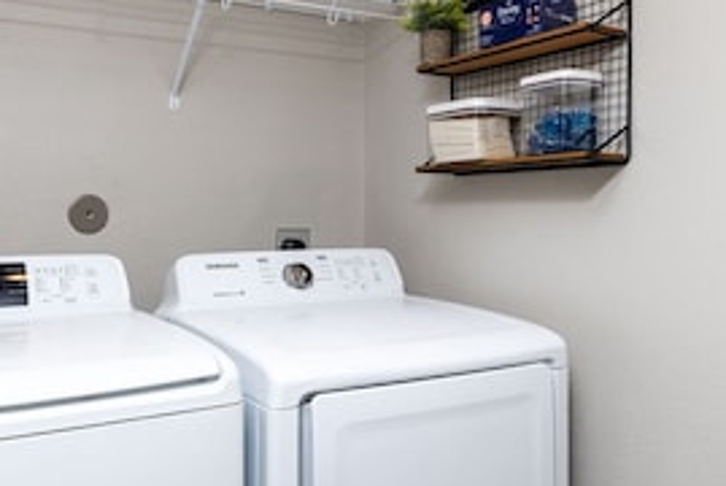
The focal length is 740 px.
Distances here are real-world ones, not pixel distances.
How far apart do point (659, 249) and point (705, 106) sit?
0.96ft

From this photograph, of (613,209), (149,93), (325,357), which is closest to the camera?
(325,357)

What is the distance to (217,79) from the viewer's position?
2131mm

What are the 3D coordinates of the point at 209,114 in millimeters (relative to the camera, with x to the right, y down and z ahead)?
(-458, -380, 2125)

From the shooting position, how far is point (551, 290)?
1.77 metres

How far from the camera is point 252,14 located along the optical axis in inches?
85.7

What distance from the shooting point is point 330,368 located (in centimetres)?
127

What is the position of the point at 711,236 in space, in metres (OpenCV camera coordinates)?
(0.65, -0.02, 1.44)

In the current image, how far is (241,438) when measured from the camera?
124 cm

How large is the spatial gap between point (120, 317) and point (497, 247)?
947 millimetres

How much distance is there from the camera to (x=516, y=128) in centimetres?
185

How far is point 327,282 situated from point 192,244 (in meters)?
0.45

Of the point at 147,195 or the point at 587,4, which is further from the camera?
the point at 147,195

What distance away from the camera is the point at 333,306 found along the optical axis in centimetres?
184

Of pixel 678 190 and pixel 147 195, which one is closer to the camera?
pixel 678 190

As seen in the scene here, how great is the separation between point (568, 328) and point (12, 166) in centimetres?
143

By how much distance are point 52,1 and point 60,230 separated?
0.61m

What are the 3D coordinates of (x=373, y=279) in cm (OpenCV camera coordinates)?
(2, 9, 200)

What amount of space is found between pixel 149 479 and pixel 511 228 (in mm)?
1096

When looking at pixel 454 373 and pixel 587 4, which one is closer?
pixel 454 373

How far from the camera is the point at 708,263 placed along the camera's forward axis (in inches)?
56.9

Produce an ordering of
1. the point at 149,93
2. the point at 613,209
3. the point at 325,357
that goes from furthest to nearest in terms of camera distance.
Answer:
1. the point at 149,93
2. the point at 613,209
3. the point at 325,357

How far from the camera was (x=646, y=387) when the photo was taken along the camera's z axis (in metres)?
1.57
